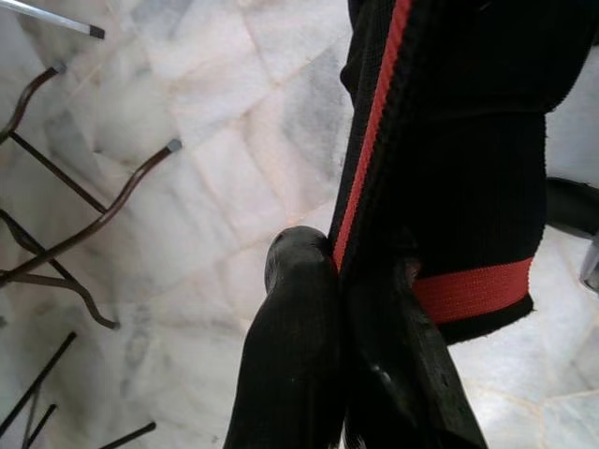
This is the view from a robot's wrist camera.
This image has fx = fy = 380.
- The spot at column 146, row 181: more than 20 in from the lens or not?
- yep
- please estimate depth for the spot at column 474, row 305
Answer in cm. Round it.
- roughly 11 cm
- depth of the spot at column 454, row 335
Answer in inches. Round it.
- roughly 4 in
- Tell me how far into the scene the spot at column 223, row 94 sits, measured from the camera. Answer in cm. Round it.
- roughly 81 cm
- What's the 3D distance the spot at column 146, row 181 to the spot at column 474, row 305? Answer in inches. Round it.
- roughly 38 in
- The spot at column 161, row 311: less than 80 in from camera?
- yep
